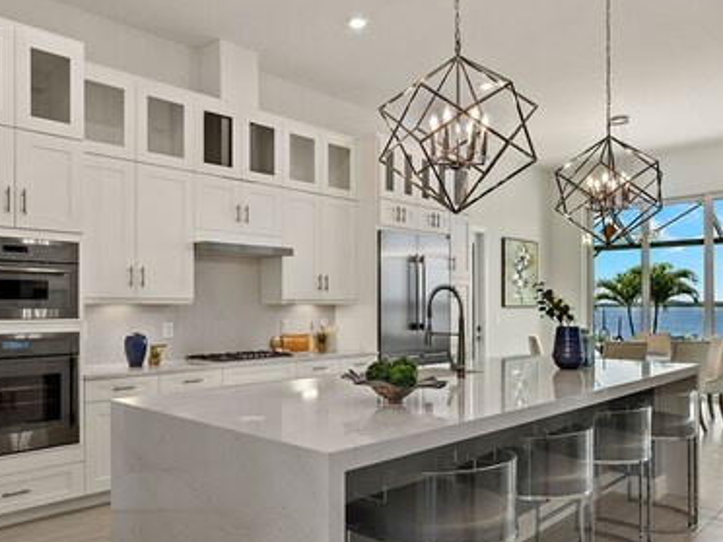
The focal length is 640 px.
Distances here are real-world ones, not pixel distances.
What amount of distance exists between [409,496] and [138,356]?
2757mm

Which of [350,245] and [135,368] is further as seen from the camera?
[350,245]

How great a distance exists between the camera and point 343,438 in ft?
5.59

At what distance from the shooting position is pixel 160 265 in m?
4.25

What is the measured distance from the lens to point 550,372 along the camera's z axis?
3296mm

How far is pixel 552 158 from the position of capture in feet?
28.1

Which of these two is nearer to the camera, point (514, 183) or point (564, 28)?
point (564, 28)

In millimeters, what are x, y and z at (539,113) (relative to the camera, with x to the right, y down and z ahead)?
(1829, -1618, 6755)

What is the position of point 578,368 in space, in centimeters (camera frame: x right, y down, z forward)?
(114, 52, 340)

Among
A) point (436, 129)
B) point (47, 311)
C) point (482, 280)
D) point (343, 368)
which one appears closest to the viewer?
point (436, 129)

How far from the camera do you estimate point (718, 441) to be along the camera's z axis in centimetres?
568

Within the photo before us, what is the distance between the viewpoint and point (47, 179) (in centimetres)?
361

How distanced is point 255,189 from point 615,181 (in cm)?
252

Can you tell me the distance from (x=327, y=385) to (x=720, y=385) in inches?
203

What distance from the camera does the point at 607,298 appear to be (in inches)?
355

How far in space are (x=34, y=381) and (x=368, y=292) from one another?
2.80 metres

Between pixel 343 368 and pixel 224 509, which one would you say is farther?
pixel 343 368

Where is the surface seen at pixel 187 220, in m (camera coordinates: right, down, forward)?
(-1.20, -0.34, 4.40)

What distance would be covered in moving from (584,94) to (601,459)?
13.8 ft

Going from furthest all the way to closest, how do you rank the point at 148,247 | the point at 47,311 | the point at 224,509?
the point at 148,247 > the point at 47,311 > the point at 224,509

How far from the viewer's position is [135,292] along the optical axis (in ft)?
13.5

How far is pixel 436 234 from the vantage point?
6.20 meters

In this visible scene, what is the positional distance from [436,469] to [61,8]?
378 centimetres
